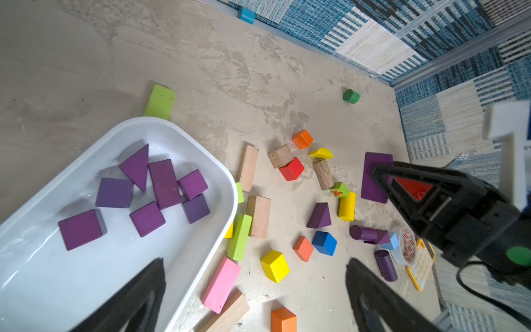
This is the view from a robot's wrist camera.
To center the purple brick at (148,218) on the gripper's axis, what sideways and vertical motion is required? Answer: 12.6 cm left, 6.6 cm down.
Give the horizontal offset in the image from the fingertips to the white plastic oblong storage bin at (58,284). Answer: 20.7 cm left.
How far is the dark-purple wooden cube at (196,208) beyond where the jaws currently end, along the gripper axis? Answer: About 14.1 cm.
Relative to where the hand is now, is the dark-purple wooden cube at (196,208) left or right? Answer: Left.
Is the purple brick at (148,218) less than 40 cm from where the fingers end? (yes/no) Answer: Yes.
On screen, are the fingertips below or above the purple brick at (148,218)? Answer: Below.
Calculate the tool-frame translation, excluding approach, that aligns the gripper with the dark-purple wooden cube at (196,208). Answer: 8.3 cm left, 8.3 cm down.
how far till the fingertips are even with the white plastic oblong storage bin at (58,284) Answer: About 5.6 cm.
